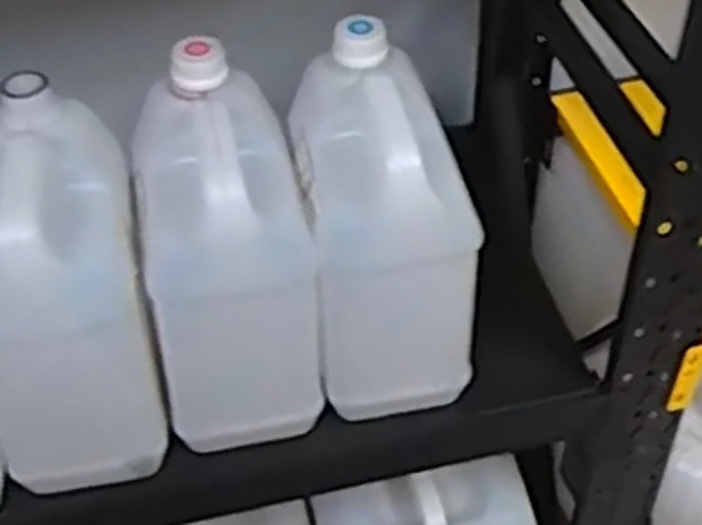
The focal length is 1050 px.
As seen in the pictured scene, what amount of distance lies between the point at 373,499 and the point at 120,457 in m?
0.374

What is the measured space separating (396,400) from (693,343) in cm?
29.1

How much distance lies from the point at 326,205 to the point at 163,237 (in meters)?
0.122

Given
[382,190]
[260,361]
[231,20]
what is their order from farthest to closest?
[231,20] → [260,361] → [382,190]

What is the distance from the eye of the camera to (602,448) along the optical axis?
0.987 meters

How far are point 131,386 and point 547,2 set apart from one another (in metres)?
0.593

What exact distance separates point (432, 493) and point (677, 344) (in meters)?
0.296

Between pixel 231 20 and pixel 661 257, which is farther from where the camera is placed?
pixel 231 20

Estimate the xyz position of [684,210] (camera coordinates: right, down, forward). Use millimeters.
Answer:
(250, -39, 777)

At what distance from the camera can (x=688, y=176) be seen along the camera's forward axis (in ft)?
2.470

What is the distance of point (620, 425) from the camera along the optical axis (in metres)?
0.969

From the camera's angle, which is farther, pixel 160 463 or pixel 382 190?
pixel 160 463

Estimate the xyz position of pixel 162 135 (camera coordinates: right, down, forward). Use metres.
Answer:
(-0.142, -0.096, 0.788)

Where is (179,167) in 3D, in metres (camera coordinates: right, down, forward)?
(-0.124, -0.069, 0.766)

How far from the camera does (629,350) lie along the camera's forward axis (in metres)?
0.884

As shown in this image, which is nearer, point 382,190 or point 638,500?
point 382,190

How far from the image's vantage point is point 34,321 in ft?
2.301

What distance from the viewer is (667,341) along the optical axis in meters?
0.917

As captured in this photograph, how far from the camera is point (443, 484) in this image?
1112mm

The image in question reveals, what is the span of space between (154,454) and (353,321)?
0.634 feet

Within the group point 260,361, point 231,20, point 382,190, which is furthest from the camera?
point 231,20

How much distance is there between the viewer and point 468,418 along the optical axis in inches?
36.34

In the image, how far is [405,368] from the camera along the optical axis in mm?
860
